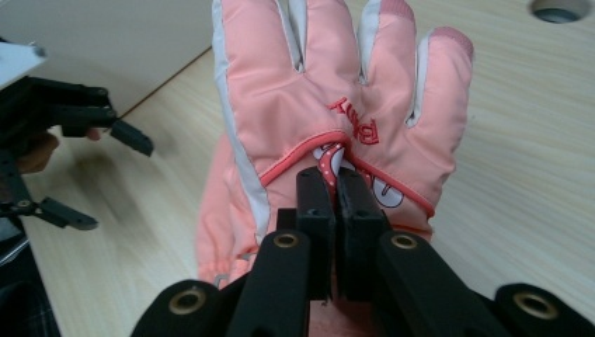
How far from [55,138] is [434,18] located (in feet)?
1.292

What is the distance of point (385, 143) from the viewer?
0.365 ft

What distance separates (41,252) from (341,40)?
13.49 inches

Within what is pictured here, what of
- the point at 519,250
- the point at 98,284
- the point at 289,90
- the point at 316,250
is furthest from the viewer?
the point at 98,284

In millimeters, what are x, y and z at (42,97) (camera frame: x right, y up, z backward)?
(-208, 58, -248)

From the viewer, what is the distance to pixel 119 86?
349 millimetres

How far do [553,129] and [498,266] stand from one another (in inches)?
4.68

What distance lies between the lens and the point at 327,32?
10.9 centimetres

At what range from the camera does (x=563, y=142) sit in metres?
0.224

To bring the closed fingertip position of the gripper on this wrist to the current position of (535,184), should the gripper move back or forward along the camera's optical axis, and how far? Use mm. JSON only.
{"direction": "forward", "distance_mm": 101}

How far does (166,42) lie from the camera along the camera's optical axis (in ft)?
1.169

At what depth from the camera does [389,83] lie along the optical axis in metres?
0.115

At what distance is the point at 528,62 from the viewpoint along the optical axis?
0.267 metres

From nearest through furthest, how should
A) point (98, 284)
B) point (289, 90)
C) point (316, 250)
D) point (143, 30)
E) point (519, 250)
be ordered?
point (316, 250), point (289, 90), point (519, 250), point (98, 284), point (143, 30)

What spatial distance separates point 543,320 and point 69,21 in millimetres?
387

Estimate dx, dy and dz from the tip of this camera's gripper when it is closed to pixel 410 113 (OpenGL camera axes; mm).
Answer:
(34, 28, -4)

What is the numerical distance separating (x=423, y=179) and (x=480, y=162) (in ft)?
0.507

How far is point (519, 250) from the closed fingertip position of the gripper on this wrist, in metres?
0.165

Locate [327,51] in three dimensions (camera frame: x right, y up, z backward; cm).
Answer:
(1.1, 4.1, -10.7)

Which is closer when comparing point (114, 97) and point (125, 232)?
point (125, 232)

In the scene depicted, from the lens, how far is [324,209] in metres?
0.078

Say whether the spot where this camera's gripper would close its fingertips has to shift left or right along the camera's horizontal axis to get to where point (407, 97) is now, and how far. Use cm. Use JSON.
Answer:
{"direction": "right", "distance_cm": 3.2}

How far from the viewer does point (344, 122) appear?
0.098m

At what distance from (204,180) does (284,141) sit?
20.2cm

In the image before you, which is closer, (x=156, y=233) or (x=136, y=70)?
(x=156, y=233)

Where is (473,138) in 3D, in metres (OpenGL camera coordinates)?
(0.141, 0.024, -0.243)
